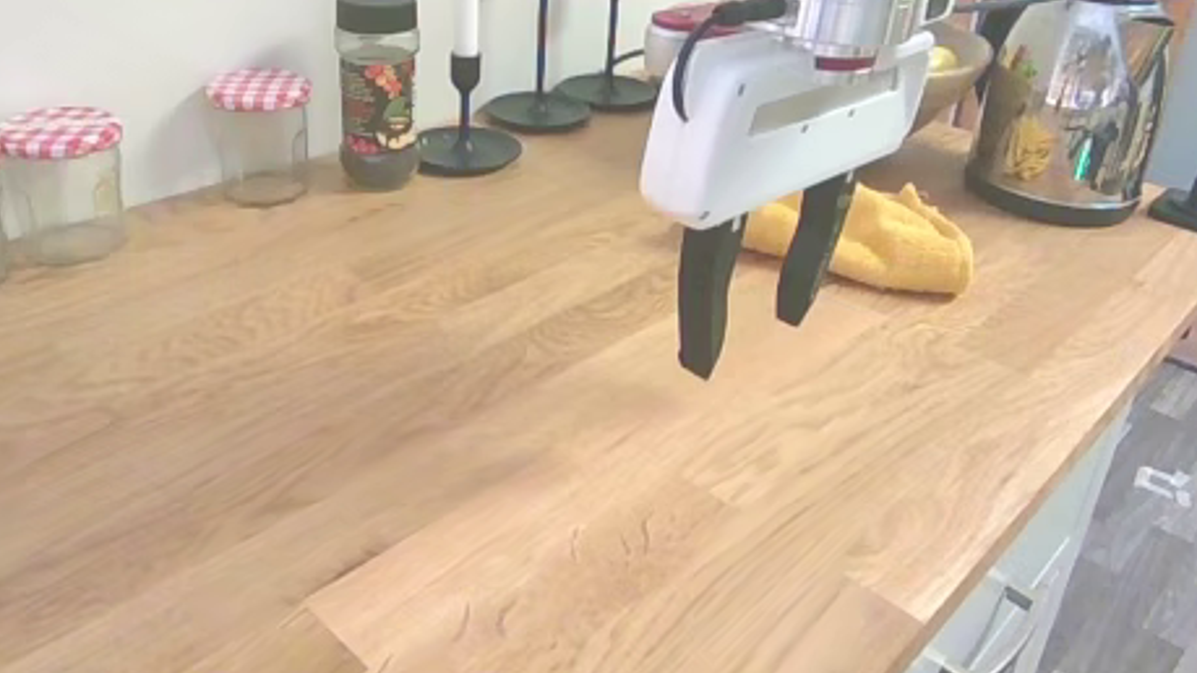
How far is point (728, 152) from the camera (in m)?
0.437
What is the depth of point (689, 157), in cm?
43.2
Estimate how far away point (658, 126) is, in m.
0.442
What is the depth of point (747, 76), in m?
0.426
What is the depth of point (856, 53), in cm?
46.5
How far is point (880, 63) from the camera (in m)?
0.509
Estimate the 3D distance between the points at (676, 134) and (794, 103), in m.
0.069
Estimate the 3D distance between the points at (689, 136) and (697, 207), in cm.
3.1
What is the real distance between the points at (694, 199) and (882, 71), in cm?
15.5
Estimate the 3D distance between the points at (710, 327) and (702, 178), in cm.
10.4
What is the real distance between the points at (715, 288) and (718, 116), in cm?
10.4
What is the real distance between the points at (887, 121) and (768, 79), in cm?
13.4
